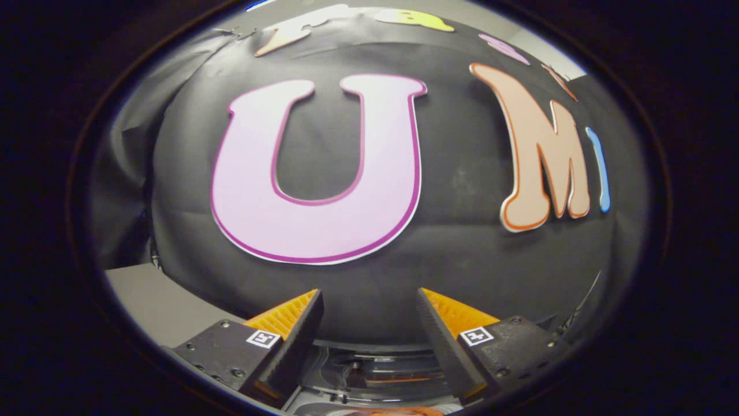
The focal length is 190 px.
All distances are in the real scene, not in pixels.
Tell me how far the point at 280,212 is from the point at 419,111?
0.703 ft

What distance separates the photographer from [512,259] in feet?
0.636

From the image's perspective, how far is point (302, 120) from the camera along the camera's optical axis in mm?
196

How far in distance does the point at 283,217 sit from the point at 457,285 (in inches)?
8.43

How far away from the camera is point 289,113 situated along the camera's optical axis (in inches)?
7.67

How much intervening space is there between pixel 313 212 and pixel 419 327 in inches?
7.60

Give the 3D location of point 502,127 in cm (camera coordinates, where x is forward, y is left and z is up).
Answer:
(20.3, -19.0, 14.9)

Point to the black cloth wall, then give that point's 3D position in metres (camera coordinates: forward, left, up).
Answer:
[462,254], at (0.192, -0.098, -0.050)

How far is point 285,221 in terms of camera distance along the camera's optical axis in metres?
0.185

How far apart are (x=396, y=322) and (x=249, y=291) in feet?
0.597

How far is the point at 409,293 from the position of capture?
0.621 ft

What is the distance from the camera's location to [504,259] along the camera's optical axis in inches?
7.62

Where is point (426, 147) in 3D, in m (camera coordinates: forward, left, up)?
(0.195, -0.059, 0.089)

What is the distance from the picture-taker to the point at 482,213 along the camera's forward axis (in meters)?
0.193

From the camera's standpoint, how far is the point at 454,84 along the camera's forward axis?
20.4 centimetres
